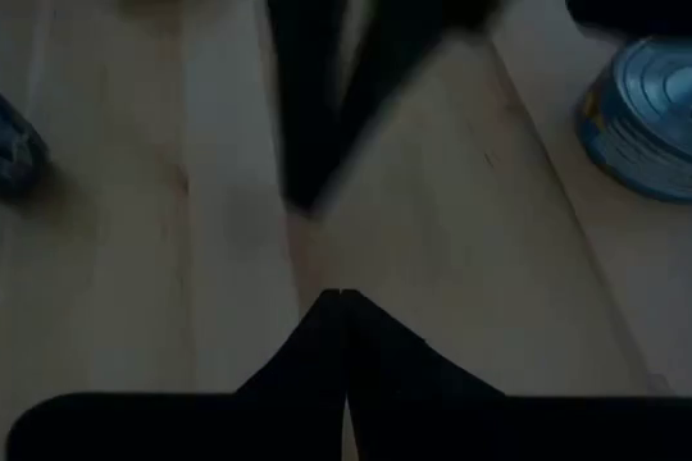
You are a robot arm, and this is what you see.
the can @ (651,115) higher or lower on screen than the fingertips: higher
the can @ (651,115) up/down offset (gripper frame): up by 4.0 cm
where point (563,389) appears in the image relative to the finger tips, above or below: below
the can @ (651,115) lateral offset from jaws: right by 14.8 cm
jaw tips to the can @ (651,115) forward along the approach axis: 9.7 cm
